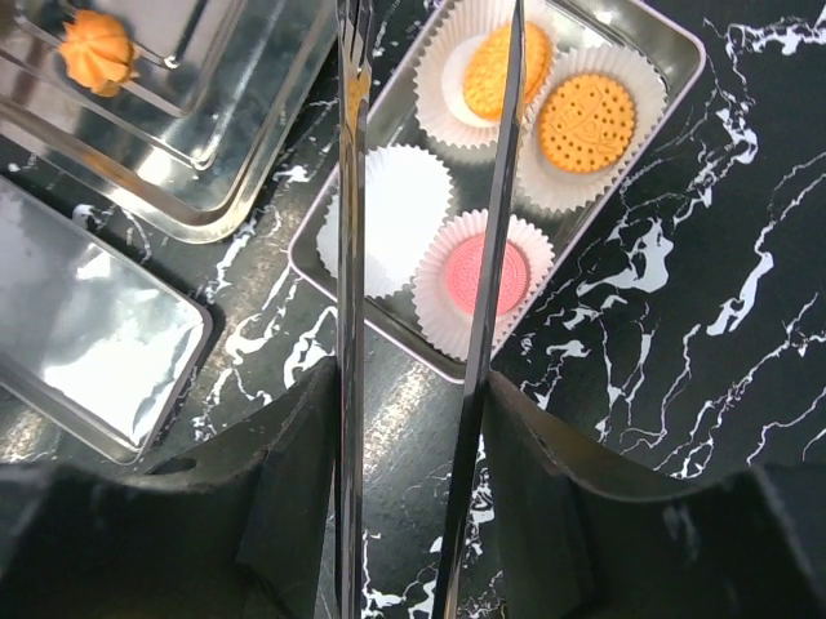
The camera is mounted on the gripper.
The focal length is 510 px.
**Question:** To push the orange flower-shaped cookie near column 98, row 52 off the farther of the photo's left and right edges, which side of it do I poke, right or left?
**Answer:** Left.

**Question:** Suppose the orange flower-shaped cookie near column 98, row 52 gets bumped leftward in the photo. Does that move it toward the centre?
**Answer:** No.

